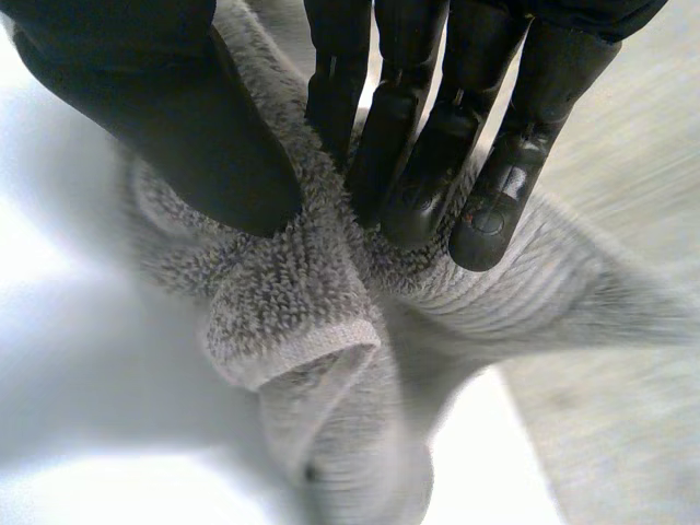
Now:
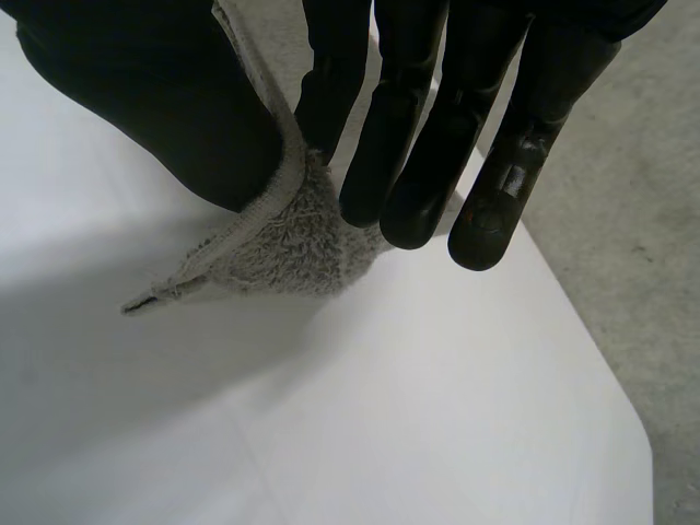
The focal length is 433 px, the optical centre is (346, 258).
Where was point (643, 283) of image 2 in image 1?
out of view
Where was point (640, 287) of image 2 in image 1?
out of view
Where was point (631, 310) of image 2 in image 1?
out of view
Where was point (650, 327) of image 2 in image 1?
out of view
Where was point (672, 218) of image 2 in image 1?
out of view
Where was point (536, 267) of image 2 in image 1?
out of view
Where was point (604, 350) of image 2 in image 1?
out of view
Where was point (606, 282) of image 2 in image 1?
out of view
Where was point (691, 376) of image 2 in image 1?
out of view
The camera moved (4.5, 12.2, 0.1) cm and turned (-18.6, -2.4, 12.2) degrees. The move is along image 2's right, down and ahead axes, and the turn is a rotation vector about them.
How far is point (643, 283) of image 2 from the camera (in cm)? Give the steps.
Match in image 1: out of view, so can't triangulate
Depth by eye ≈ 55.2 cm
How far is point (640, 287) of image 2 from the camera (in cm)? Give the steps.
Match in image 1: out of view, so can't triangulate
Depth by eye ≈ 55.5 cm
